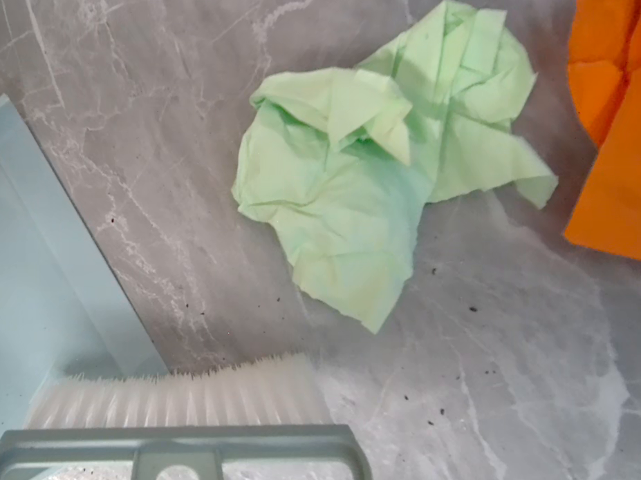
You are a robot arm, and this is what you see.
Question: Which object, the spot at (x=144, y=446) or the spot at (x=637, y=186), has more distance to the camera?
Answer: the spot at (x=637, y=186)

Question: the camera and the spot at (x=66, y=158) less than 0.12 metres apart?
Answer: no

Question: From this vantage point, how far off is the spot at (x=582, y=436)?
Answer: 0.197 metres

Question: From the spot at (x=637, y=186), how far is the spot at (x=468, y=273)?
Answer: 0.054 metres

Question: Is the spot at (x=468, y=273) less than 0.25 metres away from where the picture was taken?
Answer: yes

